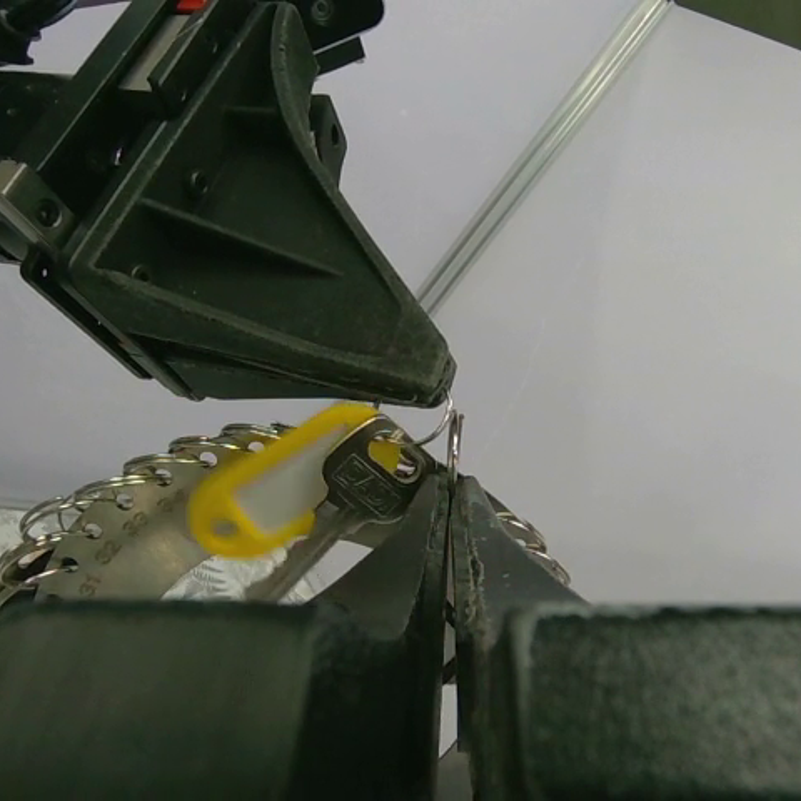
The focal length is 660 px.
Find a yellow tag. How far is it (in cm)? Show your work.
Pixel: (256, 504)
Edges: (269, 444), (312, 523)
Size in the image = √((312 − 269)² + (523 − 444)²) = 90 px
Real size ≈ 2.1 cm
Distance = focal length × real size / size in the image = 660 × 2.1 / 90 = 15.4 cm
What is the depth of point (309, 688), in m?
0.03
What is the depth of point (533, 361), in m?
0.84
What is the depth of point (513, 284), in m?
0.89
